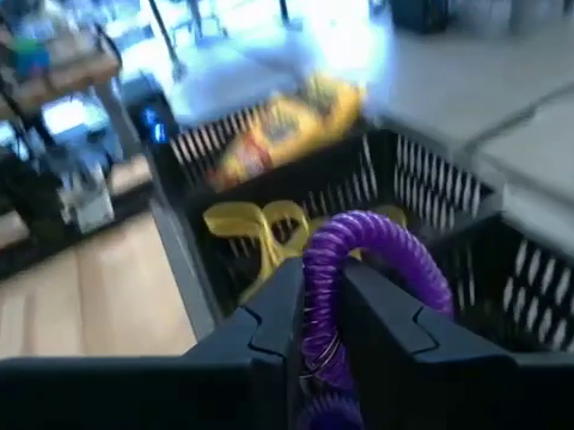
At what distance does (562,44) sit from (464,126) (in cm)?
109.6

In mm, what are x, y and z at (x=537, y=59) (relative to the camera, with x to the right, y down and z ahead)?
(1524, -949, 2338)

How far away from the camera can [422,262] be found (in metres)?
0.110

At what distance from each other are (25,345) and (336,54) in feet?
10.185

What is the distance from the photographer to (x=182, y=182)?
330 mm

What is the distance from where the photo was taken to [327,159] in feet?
0.861

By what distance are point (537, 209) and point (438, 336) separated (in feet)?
5.537

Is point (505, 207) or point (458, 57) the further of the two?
point (458, 57)

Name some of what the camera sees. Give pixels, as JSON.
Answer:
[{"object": "strand", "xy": [323, 312]}]

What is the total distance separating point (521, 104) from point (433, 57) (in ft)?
2.820

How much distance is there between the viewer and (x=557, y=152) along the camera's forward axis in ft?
5.524

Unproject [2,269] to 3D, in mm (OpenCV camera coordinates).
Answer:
(-387, 74, 531)

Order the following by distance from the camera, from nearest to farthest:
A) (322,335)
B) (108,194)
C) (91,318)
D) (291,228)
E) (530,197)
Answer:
(322,335) < (291,228) < (91,318) < (108,194) < (530,197)

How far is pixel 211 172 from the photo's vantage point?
1.070 ft

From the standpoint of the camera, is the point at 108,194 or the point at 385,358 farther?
the point at 108,194

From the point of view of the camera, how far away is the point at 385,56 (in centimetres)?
288.8

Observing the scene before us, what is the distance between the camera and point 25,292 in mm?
516

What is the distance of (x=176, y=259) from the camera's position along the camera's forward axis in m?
0.298
